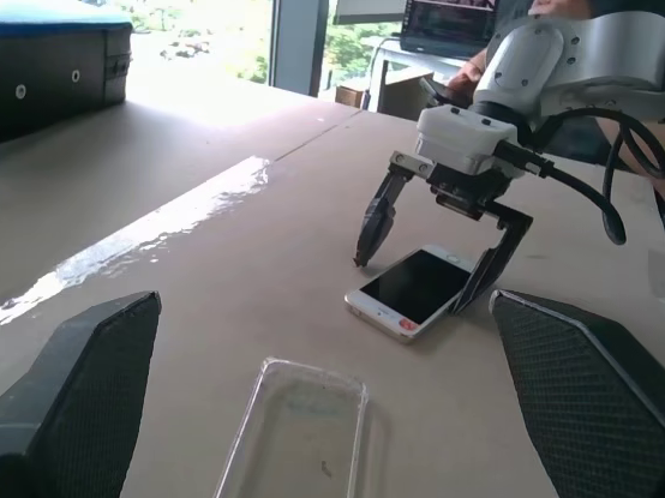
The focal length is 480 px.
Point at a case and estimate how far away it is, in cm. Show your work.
Position in the image: (289, 465)
Opposite edges: (226, 461), (357, 478)
Apparent size = sqrt((357 - 226)**2 + (478 - 461)**2) = 132 px
Actual size ~ 5.6 cm
Distance from the camera = focal length * actual size / apparent size = 480 * 5.6 / 132 = 20.4 cm
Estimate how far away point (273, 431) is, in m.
0.212
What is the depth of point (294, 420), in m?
0.219
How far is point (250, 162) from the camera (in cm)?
47.7
